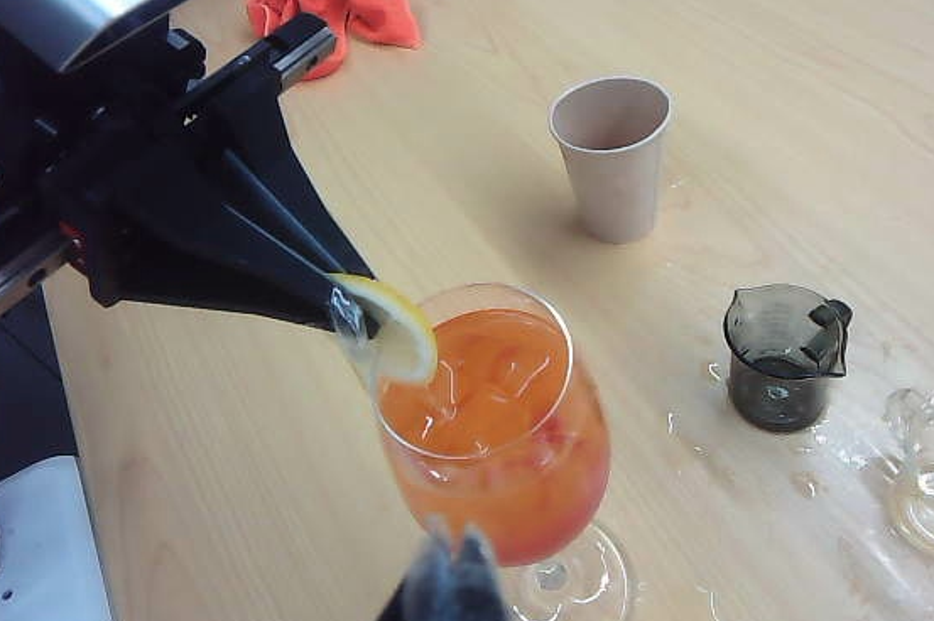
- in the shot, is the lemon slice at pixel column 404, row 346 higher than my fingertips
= yes
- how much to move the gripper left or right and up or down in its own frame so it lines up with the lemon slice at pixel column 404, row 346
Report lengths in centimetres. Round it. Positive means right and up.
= -3, -7
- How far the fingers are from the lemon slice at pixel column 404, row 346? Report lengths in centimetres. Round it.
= 14
